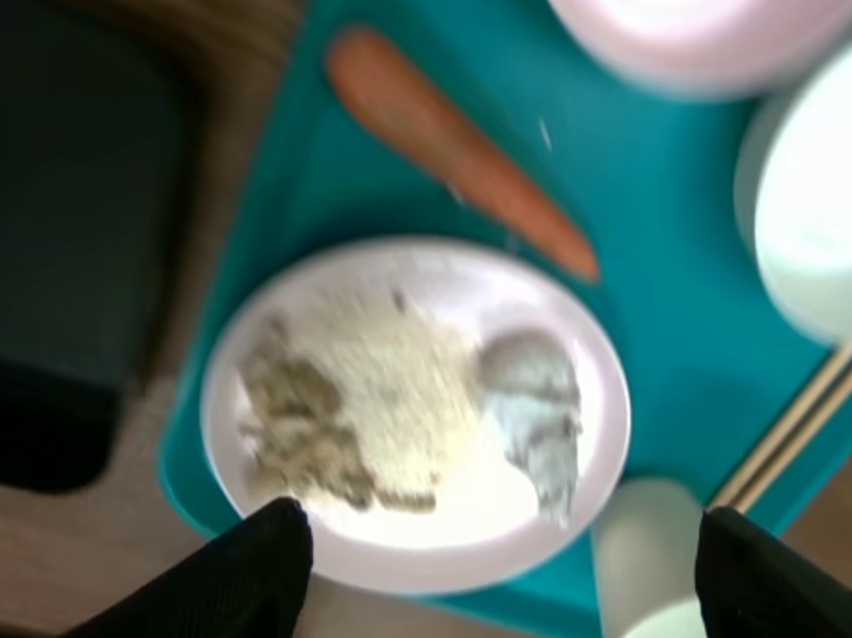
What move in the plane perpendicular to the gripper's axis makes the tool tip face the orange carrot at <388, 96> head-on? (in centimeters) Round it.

4 cm to the left and 5 cm up to line up with the orange carrot at <388, 96>.

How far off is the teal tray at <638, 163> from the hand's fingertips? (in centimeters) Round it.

Approximately 18 cm.

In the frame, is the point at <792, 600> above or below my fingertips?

In the frame, the point at <792, 600> is below the fingertips.

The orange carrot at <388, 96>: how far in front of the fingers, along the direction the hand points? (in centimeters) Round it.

14 cm forward.

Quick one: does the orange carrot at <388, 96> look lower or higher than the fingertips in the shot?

In the shot, the orange carrot at <388, 96> appears higher than the fingertips.

